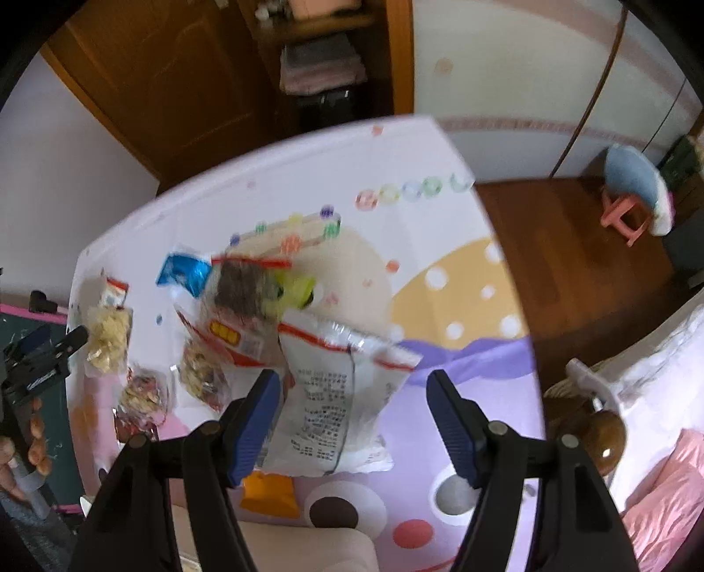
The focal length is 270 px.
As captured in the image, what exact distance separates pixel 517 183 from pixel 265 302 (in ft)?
4.025

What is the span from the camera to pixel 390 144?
25.2cm

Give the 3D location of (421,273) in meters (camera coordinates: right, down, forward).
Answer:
(0.055, -0.023, 0.209)

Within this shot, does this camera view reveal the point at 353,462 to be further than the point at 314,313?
No

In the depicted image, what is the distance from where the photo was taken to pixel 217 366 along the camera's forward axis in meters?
0.187

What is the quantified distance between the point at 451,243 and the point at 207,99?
53.07 inches

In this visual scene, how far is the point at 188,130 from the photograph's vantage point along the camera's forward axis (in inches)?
38.48

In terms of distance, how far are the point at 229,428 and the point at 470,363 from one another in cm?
17.0

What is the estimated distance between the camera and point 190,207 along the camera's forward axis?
0.272 metres

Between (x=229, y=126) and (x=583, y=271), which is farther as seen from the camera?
(x=229, y=126)

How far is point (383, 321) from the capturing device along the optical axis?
0.203 m

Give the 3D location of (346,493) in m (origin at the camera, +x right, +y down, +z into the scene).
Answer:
(-0.005, 0.147, 0.171)

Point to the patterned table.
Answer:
(461, 282)

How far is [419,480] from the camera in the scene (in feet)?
0.546

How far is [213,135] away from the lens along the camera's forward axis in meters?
1.062

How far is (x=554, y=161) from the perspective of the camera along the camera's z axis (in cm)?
80.6

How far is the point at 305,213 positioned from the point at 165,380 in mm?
220

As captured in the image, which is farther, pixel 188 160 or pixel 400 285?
pixel 188 160

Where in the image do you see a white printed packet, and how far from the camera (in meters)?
(334, 396), 0.141 meters
